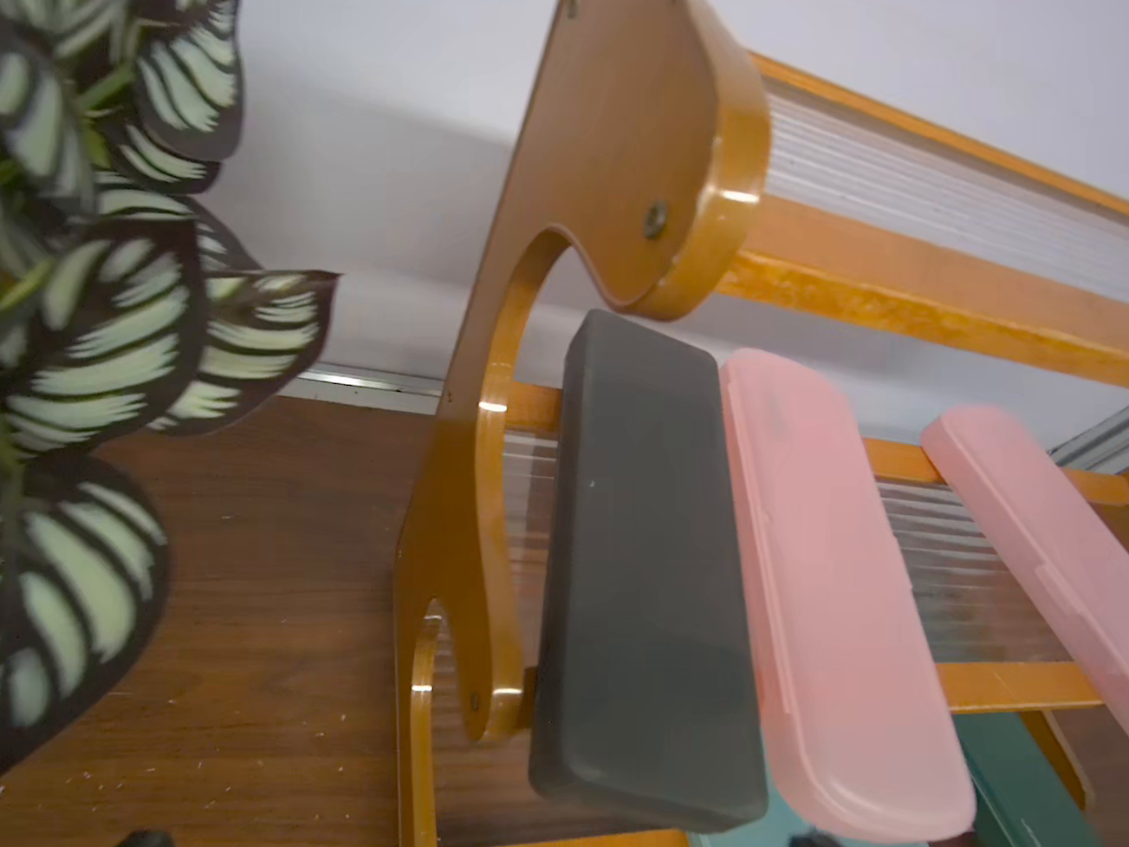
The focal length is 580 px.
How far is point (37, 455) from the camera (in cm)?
12.2
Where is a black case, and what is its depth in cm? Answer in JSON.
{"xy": [645, 717], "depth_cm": 18.2}
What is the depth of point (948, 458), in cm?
33.6
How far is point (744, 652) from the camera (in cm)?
20.7
